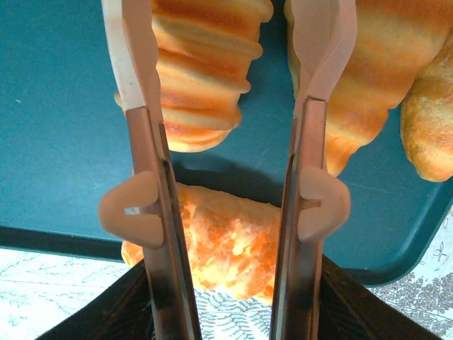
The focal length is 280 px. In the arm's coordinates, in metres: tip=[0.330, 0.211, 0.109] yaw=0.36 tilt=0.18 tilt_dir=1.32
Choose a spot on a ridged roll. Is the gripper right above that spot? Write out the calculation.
Ridged roll: pixel (202, 78)
Spot straight below the gripper: (217, 177)
Offset right in the image: about -0.007 m
Offset up in the image: about 0.063 m
Image right, in the arm's axes = (cos(yaw), sin(yaw)) = (cos(0.36), sin(0.36)) = (0.936, 0.352)
Image up, in the arm's axes = (-sin(yaw), cos(yaw)) = (-0.352, 0.936)
Move = offset right * image right + offset up * image up = -0.007 * (0.936, 0.352) + 0.063 * (-0.352, 0.936) = (-0.029, 0.057) m
New position = tip + move = (0.330, 0.211) + (-0.029, 0.057) = (0.301, 0.268) m
Distance to move = sqrt((-0.029)^2 + 0.057^2) = 0.064 m
Lined up (within 0.02 m)? 0.064 >= 0.02, so no
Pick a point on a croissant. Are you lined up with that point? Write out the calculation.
Croissant: pixel (386, 64)
Spot straight below the gripper: (217, 177)
Offset right in the image: about 0.077 m
Offset up in the image: about 0.066 m
Image right, in the arm's axes = (cos(yaw), sin(yaw)) = (cos(0.36), sin(0.36)) = (0.936, 0.352)
Image up, in the arm's axes = (-sin(yaw), cos(yaw)) = (-0.352, 0.936)
Move = offset right * image right + offset up * image up = 0.077 * (0.936, 0.352) + 0.066 * (-0.352, 0.936) = (0.049, 0.089) m
New position = tip + move = (0.330, 0.211) + (0.049, 0.089) = (0.379, 0.300) m
Distance to move = sqrt(0.049^2 + 0.089^2) = 0.102 m
Lined up (within 0.02 m)? 0.102 >= 0.02, so no
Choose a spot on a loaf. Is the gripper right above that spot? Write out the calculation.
Loaf: pixel (226, 244)
Spot straight below the gripper: (217, 177)
Offset right in the image: about 0.001 m
Offset up in the image: about -0.025 m
Image right, in the arm's axes = (cos(yaw), sin(yaw)) = (cos(0.36), sin(0.36)) = (0.936, 0.352)
Image up, in the arm's axes = (-sin(yaw), cos(yaw)) = (-0.352, 0.936)
Move = offset right * image right + offset up * image up = 0.001 * (0.936, 0.352) + (-0.025) * (-0.352, 0.936) = (0.010, -0.023) m
New position = tip + move = (0.330, 0.211) + (0.010, -0.023) = (0.340, 0.188) m
Distance to move = sqrt(0.010^2 + (-0.023)^2) = 0.025 m
Lined up (within 0.02 m)? 0.025 >= 0.02, so no
